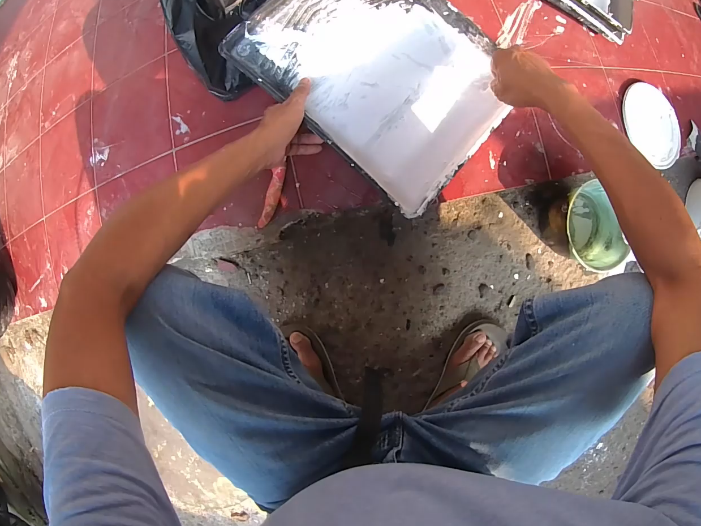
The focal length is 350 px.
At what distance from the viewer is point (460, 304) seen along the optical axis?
1.846 feet

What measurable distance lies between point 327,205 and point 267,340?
0.260 m

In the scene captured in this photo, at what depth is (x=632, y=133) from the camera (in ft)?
1.504

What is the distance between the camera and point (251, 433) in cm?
28.6

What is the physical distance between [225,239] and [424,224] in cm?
32.3

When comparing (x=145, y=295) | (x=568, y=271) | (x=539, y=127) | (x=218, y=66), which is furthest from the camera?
(x=568, y=271)

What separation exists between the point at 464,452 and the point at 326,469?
0.497 ft

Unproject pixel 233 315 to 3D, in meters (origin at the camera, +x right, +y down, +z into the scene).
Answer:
(-0.103, 0.046, 0.291)

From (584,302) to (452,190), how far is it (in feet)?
0.978

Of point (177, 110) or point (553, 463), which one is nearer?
point (553, 463)

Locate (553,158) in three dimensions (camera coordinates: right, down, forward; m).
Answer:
(0.330, -0.171, 0.482)

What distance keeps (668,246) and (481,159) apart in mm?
340

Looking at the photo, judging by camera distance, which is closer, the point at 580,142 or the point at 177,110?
the point at 580,142

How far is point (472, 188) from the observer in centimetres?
50.0

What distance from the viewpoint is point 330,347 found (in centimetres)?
58.2

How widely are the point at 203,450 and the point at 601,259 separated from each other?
1.993 ft

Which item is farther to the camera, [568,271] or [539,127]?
[568,271]

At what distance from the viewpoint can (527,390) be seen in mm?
265

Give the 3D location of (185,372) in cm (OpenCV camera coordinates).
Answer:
(-13.7, 8.9, 25.3)

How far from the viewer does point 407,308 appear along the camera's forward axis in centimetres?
56.8

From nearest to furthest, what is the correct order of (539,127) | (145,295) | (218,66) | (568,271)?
(145,295)
(218,66)
(539,127)
(568,271)

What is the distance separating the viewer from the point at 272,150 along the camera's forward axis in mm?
354

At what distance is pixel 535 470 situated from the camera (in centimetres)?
26.2
